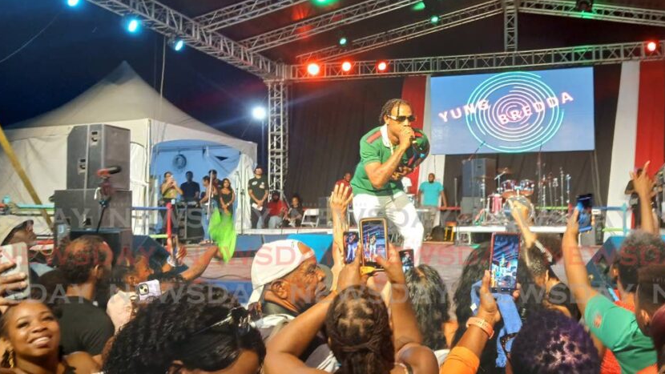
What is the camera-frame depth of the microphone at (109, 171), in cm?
445.5
